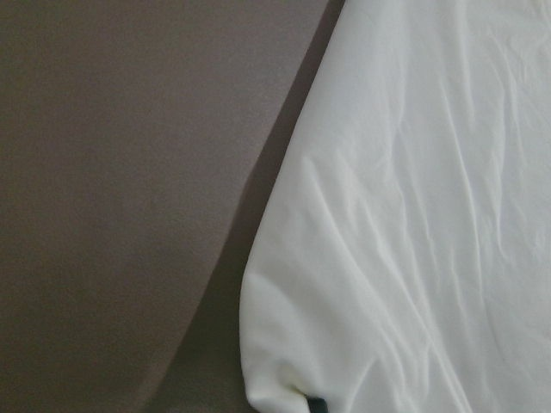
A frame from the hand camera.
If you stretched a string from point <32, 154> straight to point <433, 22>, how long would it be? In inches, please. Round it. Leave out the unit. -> 10
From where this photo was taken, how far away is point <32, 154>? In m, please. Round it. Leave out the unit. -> 0.13
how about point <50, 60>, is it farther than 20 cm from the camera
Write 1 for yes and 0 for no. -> 0
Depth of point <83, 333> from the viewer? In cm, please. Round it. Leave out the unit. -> 13
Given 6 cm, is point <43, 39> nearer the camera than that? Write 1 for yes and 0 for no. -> 0
